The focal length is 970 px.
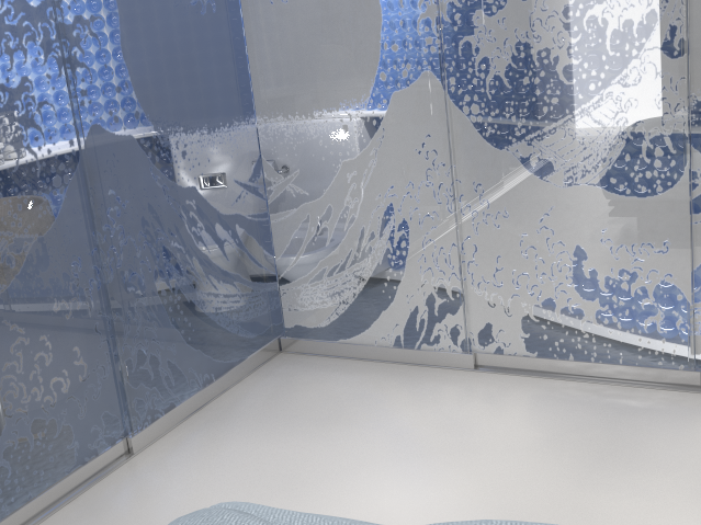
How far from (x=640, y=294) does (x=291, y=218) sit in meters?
1.46

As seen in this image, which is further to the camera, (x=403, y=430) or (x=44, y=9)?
(x=403, y=430)

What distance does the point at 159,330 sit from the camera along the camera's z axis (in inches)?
145

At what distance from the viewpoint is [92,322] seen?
338cm

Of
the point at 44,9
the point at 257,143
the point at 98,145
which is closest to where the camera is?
the point at 44,9

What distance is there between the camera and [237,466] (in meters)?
3.40

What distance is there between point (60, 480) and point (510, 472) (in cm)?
151

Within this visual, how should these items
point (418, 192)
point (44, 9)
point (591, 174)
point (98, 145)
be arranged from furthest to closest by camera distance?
1. point (418, 192)
2. point (591, 174)
3. point (98, 145)
4. point (44, 9)

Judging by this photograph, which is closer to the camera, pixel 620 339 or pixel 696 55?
pixel 696 55

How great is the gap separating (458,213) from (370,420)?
0.88 metres

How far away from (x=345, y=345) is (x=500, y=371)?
70 centimetres

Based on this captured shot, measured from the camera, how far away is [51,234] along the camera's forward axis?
10.5ft

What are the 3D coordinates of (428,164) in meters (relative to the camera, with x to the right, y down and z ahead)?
(0.30, -0.38, 3.83)

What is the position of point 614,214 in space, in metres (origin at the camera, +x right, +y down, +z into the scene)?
(0.95, -0.17, 3.58)

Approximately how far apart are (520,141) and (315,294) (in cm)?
115

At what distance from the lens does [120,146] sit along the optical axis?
135 inches

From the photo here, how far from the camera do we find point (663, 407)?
3522mm

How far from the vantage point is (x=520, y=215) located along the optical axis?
3.74 metres

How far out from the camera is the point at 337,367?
4.19 metres

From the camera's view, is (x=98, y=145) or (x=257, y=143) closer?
(x=98, y=145)

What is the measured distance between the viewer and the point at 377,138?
3897 millimetres

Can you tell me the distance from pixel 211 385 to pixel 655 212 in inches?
72.5

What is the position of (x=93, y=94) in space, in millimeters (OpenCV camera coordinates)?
(-888, -581, 3313)
